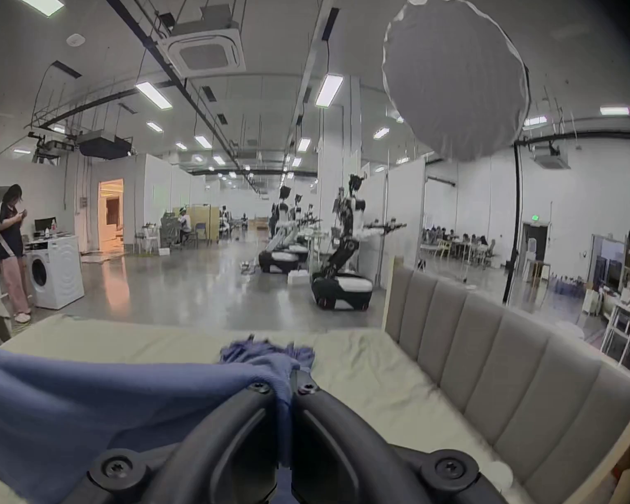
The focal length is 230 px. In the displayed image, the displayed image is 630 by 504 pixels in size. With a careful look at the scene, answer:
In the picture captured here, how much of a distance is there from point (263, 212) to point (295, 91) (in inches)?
162.04

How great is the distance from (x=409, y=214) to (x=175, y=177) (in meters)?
7.378

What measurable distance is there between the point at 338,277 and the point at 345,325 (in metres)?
0.621

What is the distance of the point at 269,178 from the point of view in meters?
7.662

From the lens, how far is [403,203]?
2.910 meters

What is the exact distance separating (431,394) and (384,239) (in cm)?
303.0

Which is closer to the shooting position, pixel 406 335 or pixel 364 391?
pixel 364 391

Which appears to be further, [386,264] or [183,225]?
[183,225]

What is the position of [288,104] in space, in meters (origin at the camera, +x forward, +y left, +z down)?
(6.926, 0.743, -4.979)

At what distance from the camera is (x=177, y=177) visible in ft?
22.355

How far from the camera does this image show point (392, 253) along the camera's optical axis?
3.235 m

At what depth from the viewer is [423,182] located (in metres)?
2.465

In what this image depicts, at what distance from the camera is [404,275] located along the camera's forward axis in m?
1.021

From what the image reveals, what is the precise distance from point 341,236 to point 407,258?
0.877m

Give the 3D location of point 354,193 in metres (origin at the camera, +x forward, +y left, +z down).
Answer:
(2.723, -0.474, -0.688)

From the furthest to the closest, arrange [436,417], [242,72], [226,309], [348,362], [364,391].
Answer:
[242,72], [226,309], [348,362], [364,391], [436,417]

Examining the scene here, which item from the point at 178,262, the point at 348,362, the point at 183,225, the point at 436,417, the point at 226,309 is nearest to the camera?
the point at 436,417

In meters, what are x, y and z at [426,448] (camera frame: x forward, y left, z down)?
(0.423, -0.315, 0.491)

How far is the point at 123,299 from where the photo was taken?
7.650 ft

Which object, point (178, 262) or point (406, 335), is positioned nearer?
point (406, 335)

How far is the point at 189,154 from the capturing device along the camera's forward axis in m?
7.046

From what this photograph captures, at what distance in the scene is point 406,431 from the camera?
492 mm

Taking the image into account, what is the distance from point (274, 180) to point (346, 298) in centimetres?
612.8
